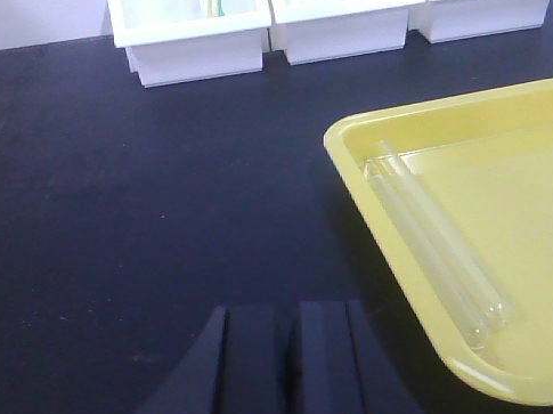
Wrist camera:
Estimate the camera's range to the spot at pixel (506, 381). The range from the camera to the spot at pixel (506, 381) is 23.3 centimeters.
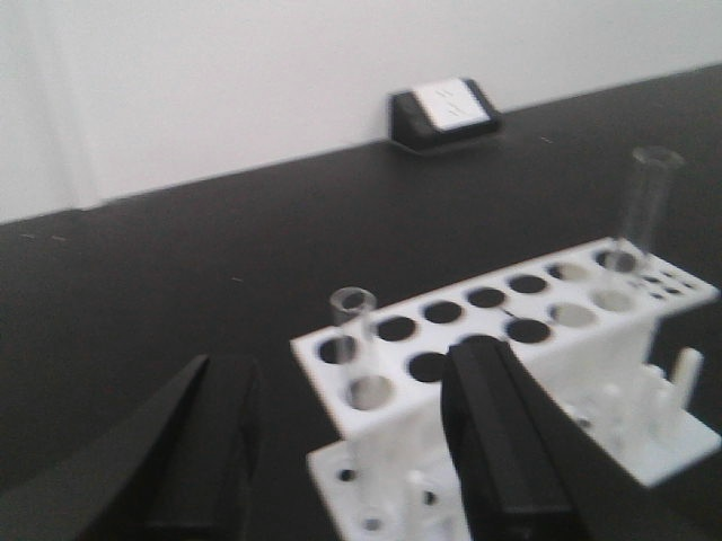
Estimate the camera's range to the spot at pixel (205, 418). The range from the camera to the spot at pixel (205, 418) is 9.4 centimeters.
